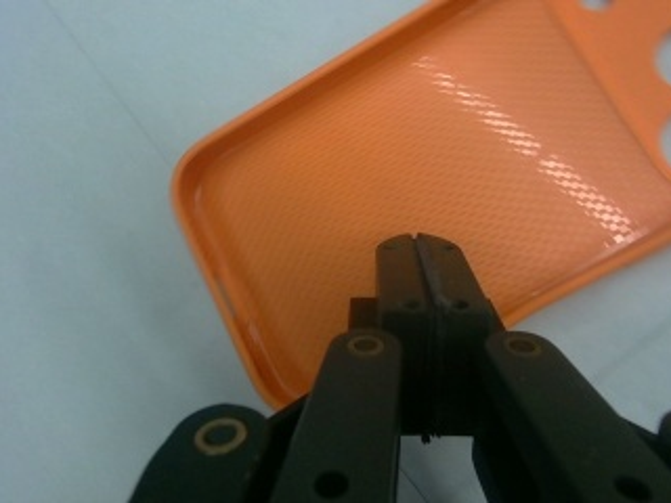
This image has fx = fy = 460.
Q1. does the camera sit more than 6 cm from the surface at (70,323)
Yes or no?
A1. yes

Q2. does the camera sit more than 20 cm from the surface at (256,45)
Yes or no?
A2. no

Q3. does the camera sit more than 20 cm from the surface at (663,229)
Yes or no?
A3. no

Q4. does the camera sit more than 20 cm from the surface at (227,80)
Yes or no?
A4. no

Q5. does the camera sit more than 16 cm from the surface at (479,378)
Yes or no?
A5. no

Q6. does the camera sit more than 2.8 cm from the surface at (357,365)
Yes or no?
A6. yes

